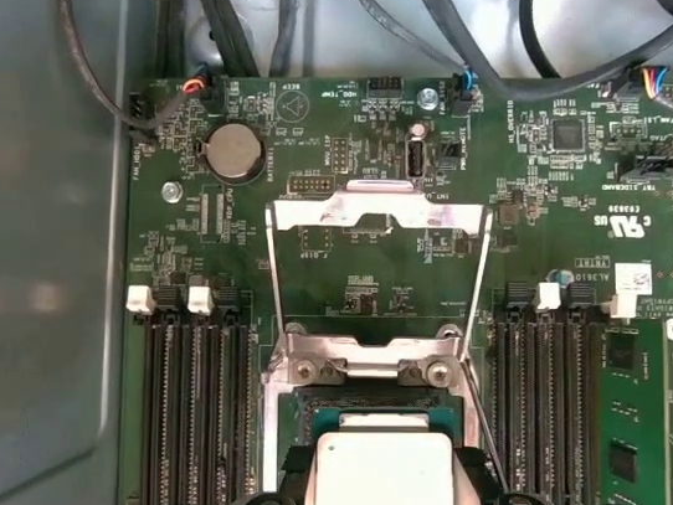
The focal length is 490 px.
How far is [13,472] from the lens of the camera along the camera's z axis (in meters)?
0.127

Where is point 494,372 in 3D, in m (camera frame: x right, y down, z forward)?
(0.056, 0.042, 0.170)

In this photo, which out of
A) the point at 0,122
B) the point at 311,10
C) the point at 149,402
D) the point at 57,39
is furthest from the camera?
the point at 311,10

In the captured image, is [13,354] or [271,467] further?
[271,467]

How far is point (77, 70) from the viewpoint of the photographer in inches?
6.30

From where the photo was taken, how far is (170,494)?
171 millimetres

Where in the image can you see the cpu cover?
[375, 211]

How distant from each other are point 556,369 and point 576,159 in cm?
7.7

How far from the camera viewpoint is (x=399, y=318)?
0.176 m

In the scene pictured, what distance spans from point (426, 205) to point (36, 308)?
0.111 metres

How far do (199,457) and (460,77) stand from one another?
0.159 meters

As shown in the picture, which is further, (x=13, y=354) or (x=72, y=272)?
(x=72, y=272)

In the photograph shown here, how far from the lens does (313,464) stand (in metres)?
0.138

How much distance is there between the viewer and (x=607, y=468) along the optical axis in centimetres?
15.5

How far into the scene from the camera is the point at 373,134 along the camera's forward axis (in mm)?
184

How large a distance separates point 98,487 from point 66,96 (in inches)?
5.04

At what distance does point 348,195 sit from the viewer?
129 millimetres

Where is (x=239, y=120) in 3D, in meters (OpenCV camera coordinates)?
(-0.036, -0.048, 0.186)
